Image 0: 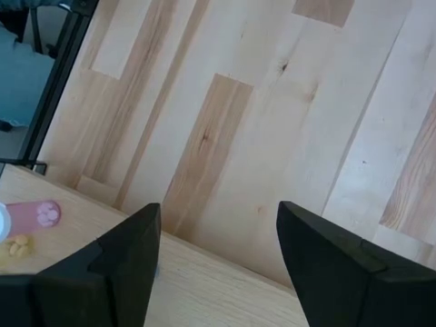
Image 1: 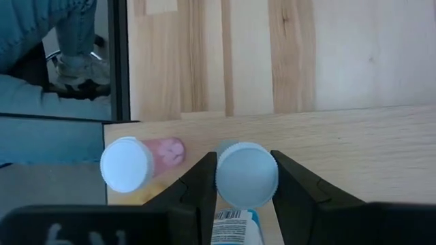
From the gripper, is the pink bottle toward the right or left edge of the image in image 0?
left

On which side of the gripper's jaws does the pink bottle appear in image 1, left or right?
left

